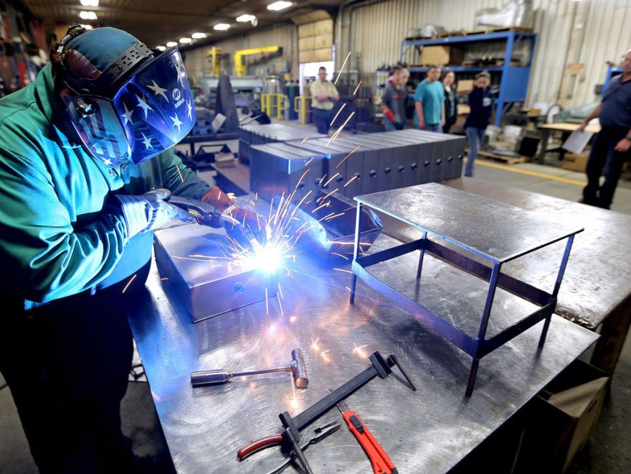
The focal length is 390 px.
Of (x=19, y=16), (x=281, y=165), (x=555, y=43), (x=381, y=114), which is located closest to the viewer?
(x=281, y=165)

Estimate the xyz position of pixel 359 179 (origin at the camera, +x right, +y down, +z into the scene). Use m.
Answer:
(0.26, -0.35, 2.35)

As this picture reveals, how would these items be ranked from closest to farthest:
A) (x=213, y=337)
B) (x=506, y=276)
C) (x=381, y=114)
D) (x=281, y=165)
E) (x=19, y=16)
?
(x=213, y=337) → (x=506, y=276) → (x=281, y=165) → (x=381, y=114) → (x=19, y=16)

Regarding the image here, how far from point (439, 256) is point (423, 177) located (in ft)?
4.27

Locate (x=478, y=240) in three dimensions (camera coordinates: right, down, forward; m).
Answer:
(0.43, 0.01, 1.06)

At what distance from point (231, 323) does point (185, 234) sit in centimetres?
47

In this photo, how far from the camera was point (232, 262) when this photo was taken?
1.39 m

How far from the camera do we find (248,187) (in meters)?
3.02

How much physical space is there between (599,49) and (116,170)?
854 centimetres

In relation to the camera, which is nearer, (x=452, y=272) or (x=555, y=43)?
(x=452, y=272)

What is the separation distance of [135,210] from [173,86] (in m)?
0.39

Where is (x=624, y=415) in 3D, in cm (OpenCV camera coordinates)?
(161, 93, 210)

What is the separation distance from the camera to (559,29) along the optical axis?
24.1 feet

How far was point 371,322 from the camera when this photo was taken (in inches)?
53.9

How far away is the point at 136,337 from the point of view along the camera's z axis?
4.17 ft

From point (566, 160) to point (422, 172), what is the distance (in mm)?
5358

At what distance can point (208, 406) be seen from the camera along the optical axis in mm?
996

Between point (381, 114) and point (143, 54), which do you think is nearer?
point (143, 54)

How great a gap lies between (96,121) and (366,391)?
1018 millimetres

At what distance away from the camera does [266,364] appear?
115cm

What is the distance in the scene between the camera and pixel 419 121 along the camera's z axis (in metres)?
5.97

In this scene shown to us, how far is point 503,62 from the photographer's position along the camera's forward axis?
786 centimetres

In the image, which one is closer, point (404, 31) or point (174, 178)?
point (174, 178)
